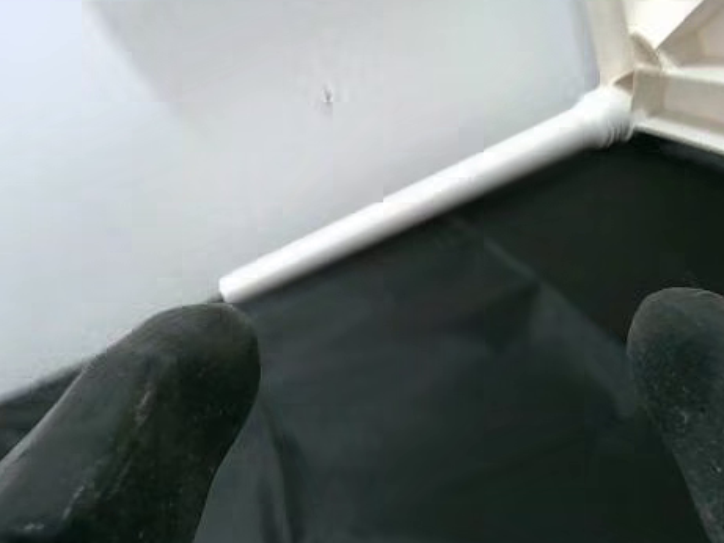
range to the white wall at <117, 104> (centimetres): 51
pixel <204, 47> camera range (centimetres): 51
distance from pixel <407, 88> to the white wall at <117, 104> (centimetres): 24
